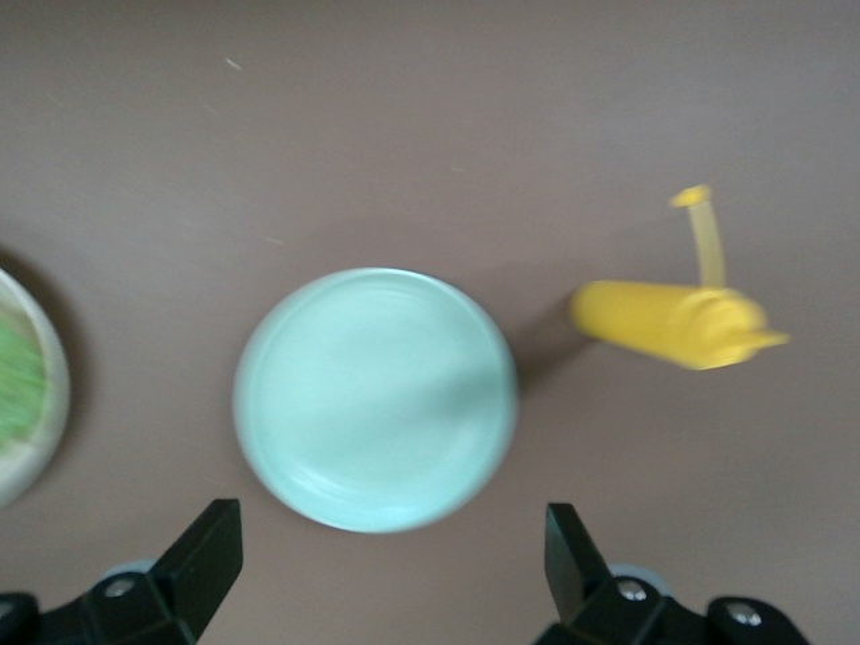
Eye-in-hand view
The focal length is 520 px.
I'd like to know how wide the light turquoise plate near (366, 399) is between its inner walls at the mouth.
18.7 cm.
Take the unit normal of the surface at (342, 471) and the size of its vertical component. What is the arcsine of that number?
83 degrees.
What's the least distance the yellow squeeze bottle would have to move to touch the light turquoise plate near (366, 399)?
5.6 cm.
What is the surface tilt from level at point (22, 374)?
22 degrees.
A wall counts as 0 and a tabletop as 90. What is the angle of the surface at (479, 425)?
60 degrees.
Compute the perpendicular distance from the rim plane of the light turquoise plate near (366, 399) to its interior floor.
1.7 cm.
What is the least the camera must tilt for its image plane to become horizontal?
12 degrees.
